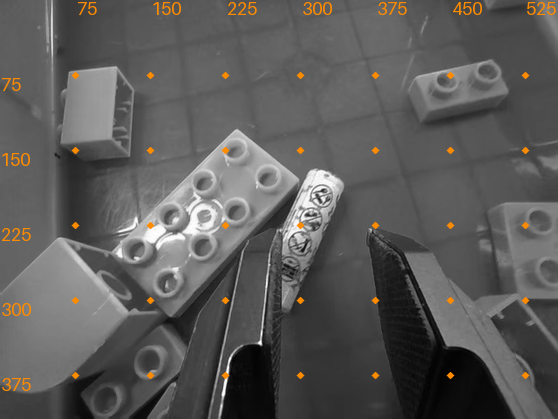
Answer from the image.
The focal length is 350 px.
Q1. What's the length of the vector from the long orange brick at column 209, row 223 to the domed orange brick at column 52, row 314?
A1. 2.0 inches.

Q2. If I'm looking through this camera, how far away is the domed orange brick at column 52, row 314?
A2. 3.5 inches.

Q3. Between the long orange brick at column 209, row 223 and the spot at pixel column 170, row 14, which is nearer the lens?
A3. The long orange brick at column 209, row 223.

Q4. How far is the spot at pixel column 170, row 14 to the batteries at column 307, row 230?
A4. 5.0 inches.

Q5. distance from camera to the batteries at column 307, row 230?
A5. 4.7 inches.

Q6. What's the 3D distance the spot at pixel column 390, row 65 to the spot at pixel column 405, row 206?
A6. 2.6 inches.

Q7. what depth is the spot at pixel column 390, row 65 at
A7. 6.0 inches.

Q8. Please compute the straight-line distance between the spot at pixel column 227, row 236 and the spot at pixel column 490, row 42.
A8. 5.7 inches.

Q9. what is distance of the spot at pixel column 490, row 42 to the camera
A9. 6.0 inches.

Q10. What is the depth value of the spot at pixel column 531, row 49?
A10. 5.9 inches.

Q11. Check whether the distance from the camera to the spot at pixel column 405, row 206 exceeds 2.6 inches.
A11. Yes.

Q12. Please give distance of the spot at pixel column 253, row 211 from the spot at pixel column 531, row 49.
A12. 5.6 inches.

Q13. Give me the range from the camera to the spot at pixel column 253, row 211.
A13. 4.8 inches.

